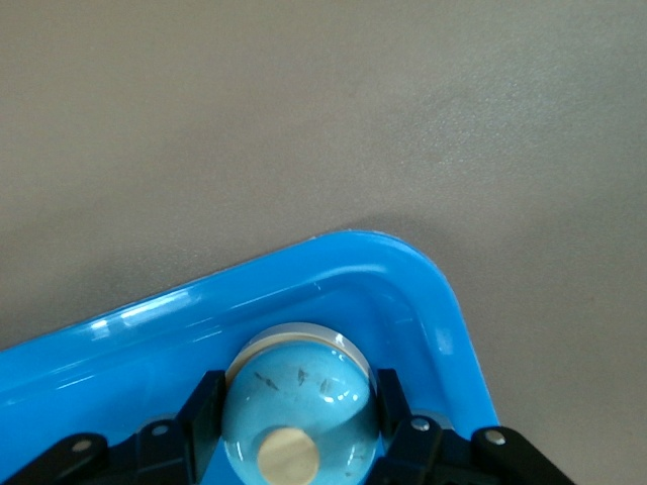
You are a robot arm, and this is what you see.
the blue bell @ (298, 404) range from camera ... 128 millimeters
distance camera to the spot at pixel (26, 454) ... 169 millimeters
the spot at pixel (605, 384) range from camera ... 165 millimeters
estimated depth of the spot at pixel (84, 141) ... 164 millimeters
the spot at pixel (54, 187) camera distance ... 166 millimeters
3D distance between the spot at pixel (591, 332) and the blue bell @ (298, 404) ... 128 millimeters
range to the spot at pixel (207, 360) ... 166 millimeters
